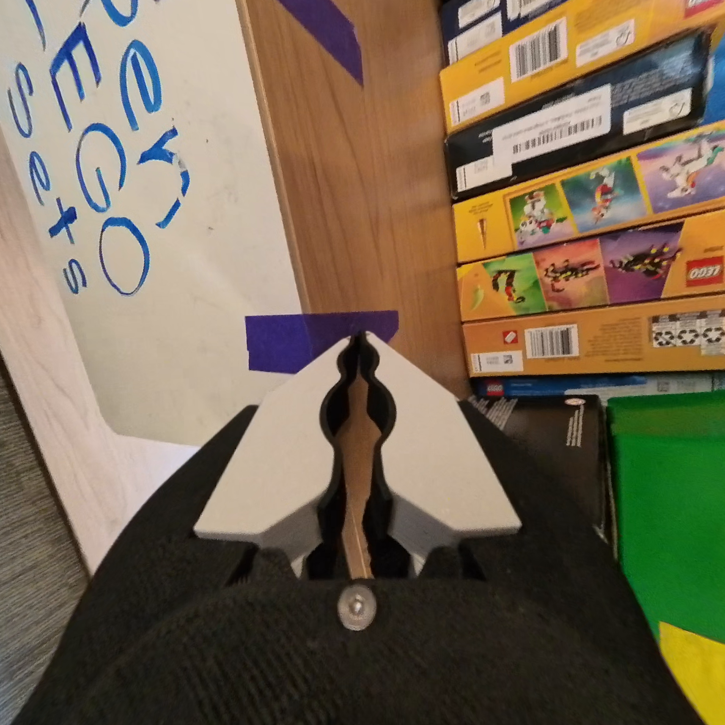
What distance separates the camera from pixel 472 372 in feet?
0.928

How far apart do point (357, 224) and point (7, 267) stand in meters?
0.582

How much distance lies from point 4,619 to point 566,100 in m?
0.925

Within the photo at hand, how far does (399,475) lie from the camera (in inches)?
2.94

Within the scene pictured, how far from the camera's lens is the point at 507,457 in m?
0.079

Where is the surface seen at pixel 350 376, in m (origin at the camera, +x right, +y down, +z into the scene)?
(-0.005, 0.005, 0.131)

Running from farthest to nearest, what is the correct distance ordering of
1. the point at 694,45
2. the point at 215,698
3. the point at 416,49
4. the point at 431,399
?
1. the point at 416,49
2. the point at 694,45
3. the point at 431,399
4. the point at 215,698

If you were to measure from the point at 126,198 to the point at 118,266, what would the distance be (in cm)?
4.1

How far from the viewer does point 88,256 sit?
0.694ft

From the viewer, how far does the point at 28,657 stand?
20.93 inches

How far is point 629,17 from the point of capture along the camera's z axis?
0.658ft

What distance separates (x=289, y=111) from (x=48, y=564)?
2.554 ft

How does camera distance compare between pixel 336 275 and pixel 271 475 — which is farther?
pixel 336 275

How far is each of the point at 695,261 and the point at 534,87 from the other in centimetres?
15.1

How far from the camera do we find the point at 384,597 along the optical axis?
0.165 feet

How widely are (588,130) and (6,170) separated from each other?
0.695 meters

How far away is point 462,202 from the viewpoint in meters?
0.267

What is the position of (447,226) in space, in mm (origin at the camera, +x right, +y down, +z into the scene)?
(66, -105, 266)

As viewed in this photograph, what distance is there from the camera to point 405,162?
212 millimetres

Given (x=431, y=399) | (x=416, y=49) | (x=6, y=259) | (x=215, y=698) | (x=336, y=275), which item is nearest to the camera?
(x=215, y=698)

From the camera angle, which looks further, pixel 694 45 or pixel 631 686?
pixel 694 45

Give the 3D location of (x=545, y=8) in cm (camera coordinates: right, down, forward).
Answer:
(12.1, -23.4, 23.1)

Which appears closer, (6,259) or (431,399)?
(431,399)
